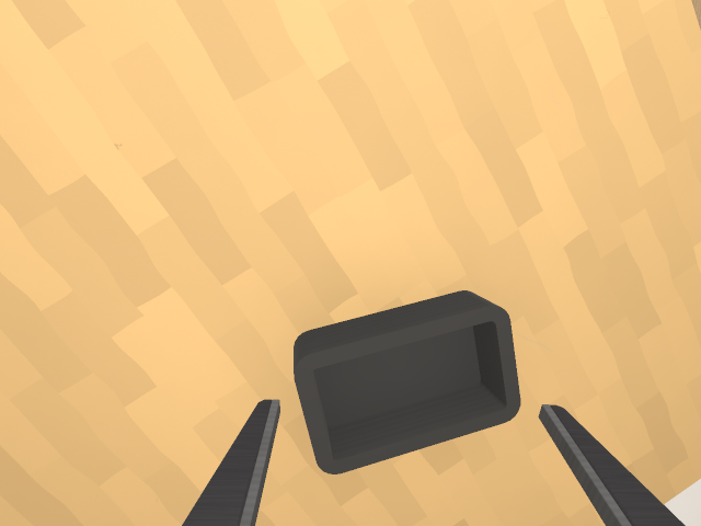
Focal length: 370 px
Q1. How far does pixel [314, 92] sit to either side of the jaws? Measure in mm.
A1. My estimate is 33 mm left.

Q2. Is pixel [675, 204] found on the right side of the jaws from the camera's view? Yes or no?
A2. yes

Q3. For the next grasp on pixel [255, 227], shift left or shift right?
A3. Pixel [255, 227]? left.

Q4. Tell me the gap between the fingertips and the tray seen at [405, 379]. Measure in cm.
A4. Around 5.7 cm to the tray seen at [405, 379].

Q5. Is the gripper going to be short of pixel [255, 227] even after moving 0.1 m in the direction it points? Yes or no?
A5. no

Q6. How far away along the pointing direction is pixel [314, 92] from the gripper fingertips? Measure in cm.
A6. Still 7.3 cm.

